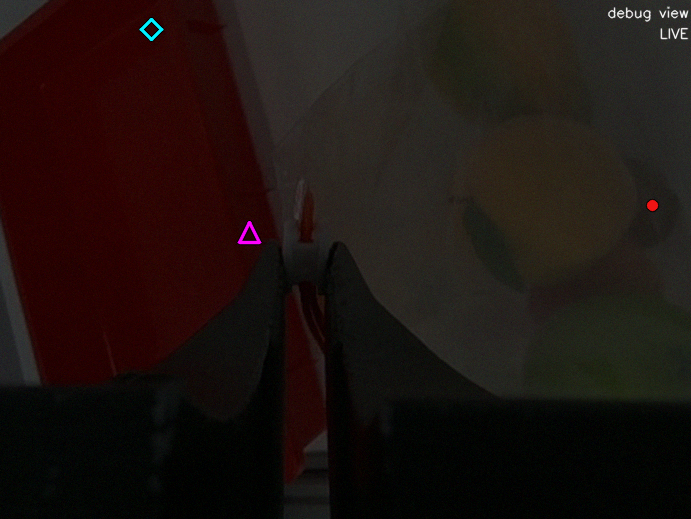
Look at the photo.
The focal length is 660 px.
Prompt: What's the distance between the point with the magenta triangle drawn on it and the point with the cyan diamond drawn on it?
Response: 22.7 cm

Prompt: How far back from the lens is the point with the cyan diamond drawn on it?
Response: 58.2 cm

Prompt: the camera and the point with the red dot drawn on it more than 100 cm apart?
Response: no

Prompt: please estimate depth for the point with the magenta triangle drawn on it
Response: 50.7 cm

